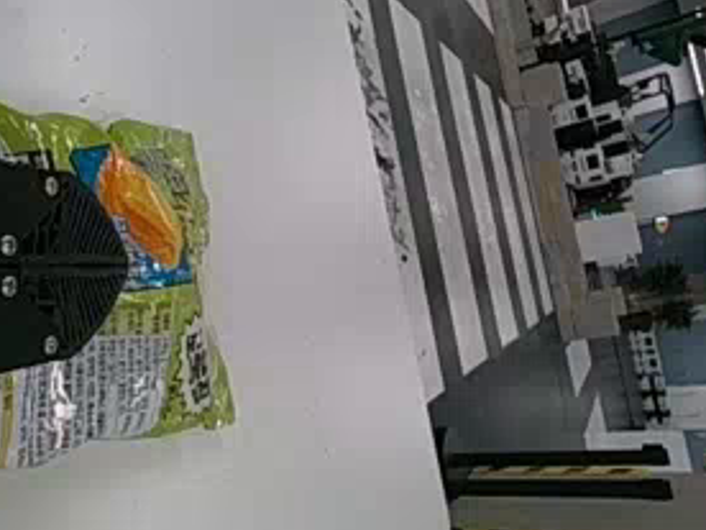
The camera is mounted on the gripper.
Depth estimate for the spot at pixel column 702, row 142, please. Round it.
around 12.4 m
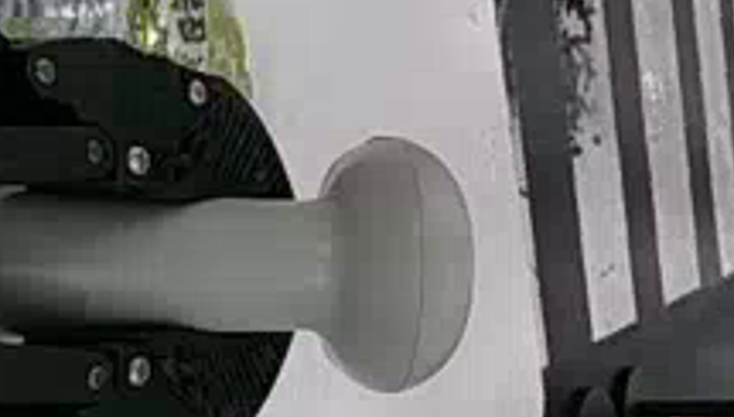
Depth estimate for the spot at pixel column 687, row 66, please. Round it.
around 3.5 m
